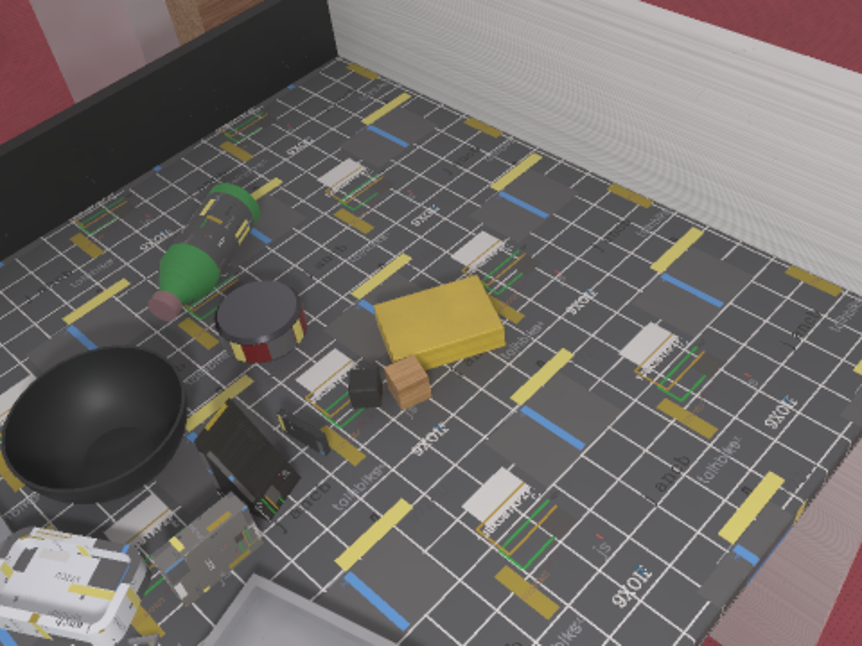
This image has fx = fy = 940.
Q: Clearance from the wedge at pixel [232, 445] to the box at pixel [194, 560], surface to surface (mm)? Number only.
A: 13
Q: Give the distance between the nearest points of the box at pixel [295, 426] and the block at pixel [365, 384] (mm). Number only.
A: 46
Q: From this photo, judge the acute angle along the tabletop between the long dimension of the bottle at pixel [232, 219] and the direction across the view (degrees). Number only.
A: 72
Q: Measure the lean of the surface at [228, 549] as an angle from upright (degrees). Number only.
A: 0
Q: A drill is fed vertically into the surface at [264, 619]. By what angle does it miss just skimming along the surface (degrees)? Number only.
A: 90
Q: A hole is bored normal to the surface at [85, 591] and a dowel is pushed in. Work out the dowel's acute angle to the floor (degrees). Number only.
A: 90
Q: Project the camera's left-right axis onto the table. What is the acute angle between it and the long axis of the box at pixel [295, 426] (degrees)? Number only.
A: 37
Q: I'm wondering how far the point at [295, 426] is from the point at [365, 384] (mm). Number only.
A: 71
